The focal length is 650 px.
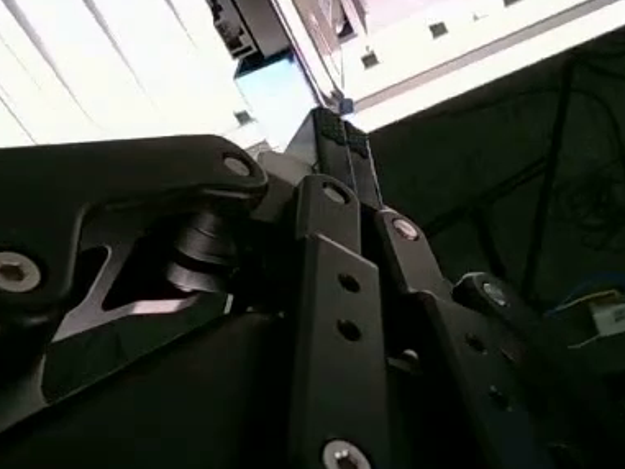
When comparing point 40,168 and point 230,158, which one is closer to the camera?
point 40,168

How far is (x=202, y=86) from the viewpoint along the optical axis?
36.5cm

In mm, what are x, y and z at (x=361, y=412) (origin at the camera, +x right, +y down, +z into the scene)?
(6, 20, 74)

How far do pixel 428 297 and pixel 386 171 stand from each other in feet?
4.132

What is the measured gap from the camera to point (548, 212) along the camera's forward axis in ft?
4.604

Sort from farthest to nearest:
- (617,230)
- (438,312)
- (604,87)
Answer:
1. (617,230)
2. (604,87)
3. (438,312)

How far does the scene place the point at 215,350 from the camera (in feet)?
0.272

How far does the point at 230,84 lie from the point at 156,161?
0.273 m

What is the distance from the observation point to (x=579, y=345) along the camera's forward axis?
5.297ft

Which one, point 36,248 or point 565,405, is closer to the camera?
point 36,248

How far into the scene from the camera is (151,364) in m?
0.076

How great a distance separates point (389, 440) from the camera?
2.90 inches

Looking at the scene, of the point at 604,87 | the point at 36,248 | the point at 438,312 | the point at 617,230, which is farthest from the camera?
the point at 617,230

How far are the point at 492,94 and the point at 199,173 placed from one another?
122.8 centimetres

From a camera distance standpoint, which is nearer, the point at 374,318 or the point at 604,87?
the point at 374,318

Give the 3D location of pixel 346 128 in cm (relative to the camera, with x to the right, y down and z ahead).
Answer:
(0.9, -2.7, 16.2)

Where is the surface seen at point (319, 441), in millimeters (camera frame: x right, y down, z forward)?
(1, 21, 67)

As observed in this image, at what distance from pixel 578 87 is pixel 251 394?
4.283 ft

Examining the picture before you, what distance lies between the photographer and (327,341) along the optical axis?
82mm

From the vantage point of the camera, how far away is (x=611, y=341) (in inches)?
63.63

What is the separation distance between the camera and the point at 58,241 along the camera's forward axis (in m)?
0.079

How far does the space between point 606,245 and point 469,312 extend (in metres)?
1.480

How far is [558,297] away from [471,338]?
1543 millimetres
